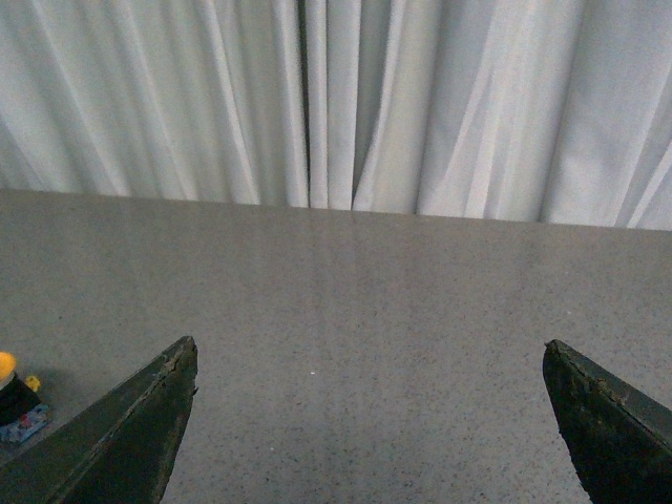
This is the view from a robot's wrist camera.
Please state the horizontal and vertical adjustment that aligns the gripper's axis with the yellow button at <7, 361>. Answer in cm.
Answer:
left by 26.9; down by 16.7
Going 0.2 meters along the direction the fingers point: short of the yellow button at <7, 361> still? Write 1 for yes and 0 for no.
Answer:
0
